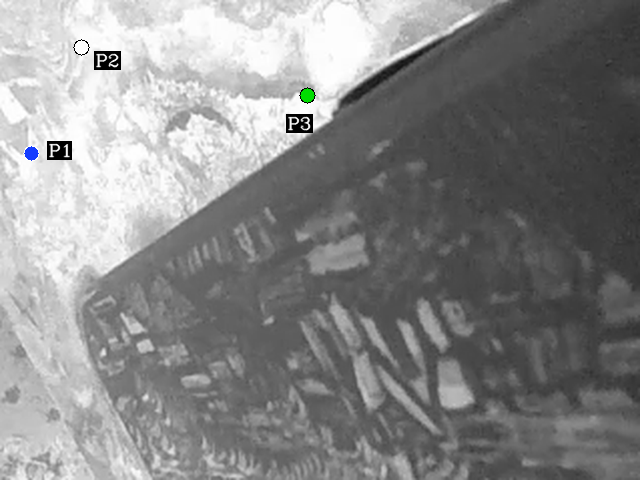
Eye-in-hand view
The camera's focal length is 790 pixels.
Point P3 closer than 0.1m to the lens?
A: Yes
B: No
B
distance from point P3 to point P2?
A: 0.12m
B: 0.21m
A
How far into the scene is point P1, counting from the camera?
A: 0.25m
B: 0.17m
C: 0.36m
C
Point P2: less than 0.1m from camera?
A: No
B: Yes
A
